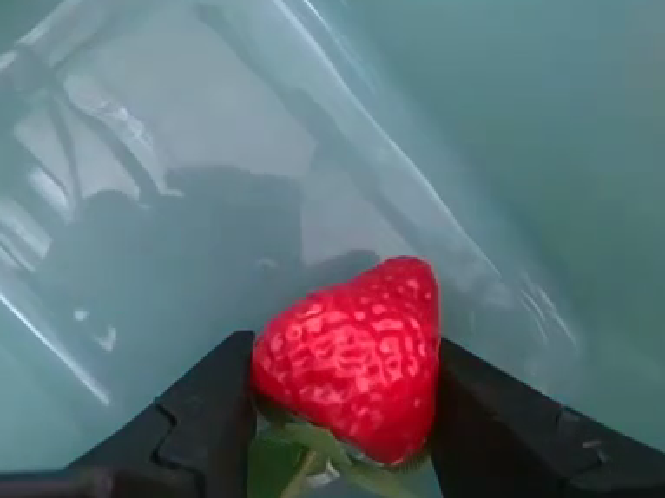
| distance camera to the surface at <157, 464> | 0.059 meters |
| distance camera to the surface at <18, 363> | 0.105 meters |
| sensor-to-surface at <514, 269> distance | 0.124 meters |
